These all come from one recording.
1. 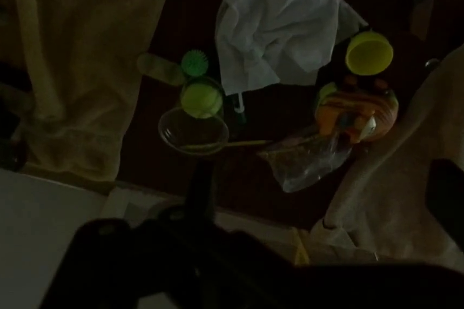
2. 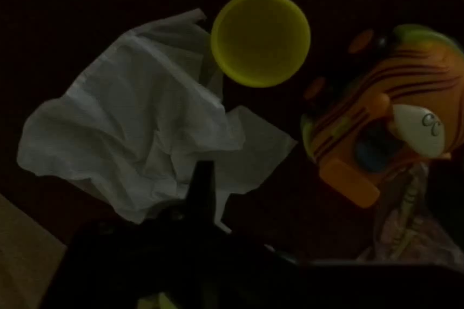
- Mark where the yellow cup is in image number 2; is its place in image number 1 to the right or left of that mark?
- Right.
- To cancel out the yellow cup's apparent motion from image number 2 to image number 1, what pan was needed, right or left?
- Right.
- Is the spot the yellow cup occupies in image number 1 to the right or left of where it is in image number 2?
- Right.
